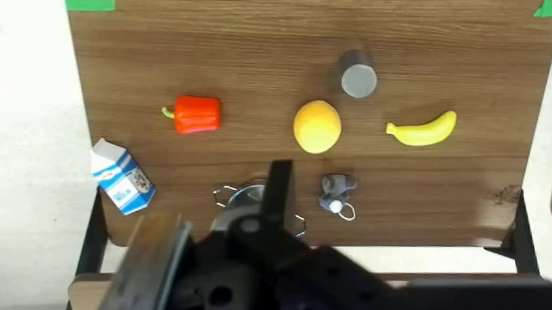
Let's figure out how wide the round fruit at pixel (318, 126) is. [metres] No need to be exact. 0.07 m
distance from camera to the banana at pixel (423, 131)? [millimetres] 671 mm
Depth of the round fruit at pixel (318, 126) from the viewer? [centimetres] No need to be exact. 62 cm
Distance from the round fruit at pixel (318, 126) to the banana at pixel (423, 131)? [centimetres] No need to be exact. 15 cm
